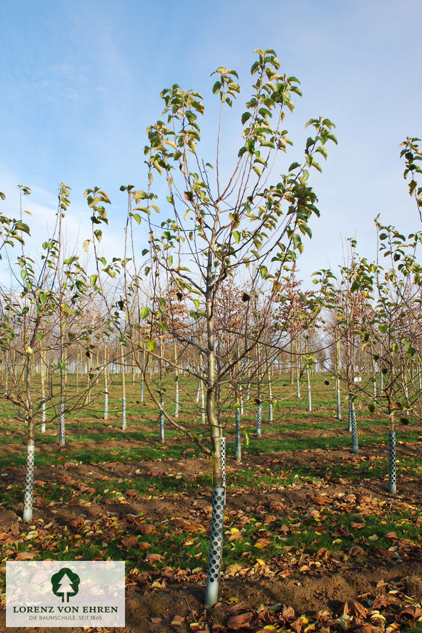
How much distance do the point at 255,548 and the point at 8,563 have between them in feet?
9.97

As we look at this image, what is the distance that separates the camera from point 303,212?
3.06 metres

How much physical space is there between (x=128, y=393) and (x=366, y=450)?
15.5m

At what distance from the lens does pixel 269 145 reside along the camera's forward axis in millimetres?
3109

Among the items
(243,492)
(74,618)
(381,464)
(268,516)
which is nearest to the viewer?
(74,618)

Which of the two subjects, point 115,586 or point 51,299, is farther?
point 51,299

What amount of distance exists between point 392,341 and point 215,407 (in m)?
6.43

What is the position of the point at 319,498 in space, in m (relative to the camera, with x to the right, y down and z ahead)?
(1.89, 3.17, 6.48)

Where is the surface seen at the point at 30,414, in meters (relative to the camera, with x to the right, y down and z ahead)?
(-2.87, 1.56, 5.93)

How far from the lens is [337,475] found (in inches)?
312

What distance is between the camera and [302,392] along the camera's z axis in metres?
23.7

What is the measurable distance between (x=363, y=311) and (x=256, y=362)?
11.0 ft

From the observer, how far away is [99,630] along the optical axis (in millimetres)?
3455

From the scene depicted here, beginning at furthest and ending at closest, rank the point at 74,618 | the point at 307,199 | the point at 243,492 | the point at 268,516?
the point at 243,492
the point at 268,516
the point at 74,618
the point at 307,199

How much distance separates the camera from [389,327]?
664 cm

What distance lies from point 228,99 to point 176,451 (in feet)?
28.5

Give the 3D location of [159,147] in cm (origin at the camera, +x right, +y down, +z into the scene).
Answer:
(-48, -158, 349)

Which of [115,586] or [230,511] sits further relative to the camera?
[230,511]

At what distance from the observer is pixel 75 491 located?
7.06 metres

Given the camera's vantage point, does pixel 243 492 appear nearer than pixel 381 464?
Yes

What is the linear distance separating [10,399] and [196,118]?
4.75 m

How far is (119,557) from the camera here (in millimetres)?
4777

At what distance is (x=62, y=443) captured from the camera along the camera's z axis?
10.4 metres
